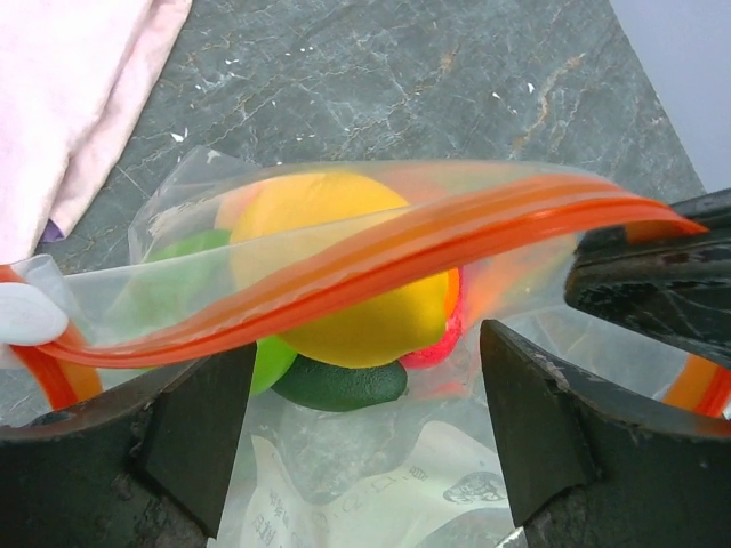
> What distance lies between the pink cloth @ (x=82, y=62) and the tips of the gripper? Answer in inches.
9.9 in.
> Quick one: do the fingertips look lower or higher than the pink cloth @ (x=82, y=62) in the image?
Lower.
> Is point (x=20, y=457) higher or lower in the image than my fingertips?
Lower.
